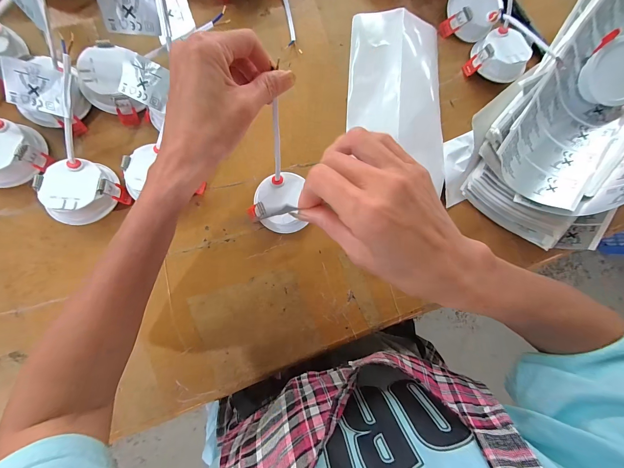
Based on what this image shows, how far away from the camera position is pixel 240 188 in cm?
33.0

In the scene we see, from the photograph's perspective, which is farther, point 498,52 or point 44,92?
point 498,52

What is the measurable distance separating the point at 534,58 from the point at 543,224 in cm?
22.8

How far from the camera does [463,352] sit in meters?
1.143

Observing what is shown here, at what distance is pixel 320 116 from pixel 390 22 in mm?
145

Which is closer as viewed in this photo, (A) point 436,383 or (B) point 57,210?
(A) point 436,383

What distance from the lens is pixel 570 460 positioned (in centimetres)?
17.5

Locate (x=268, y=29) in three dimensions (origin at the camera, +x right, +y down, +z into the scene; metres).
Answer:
(-0.054, -0.255, 0.339)

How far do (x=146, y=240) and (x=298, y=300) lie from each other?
0.185 metres

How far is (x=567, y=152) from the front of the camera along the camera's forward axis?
33.4 cm

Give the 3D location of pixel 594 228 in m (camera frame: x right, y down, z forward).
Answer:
(0.346, -0.006, 0.333)

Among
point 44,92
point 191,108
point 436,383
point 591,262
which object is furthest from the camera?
point 591,262

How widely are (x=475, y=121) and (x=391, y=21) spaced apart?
164 millimetres

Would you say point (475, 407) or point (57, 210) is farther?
point (57, 210)

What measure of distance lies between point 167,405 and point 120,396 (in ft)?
0.170

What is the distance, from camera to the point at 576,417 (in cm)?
19.1

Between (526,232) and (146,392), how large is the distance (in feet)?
1.641

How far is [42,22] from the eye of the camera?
0.246 m

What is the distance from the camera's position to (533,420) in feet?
0.660

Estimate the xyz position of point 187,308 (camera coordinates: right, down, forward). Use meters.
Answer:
(-0.146, 0.087, 0.318)

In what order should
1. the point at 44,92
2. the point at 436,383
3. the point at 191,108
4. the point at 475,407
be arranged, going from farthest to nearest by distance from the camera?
1. the point at 44,92
2. the point at 436,383
3. the point at 475,407
4. the point at 191,108

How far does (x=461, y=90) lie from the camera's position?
370 mm

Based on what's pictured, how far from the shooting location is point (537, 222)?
1.147 feet
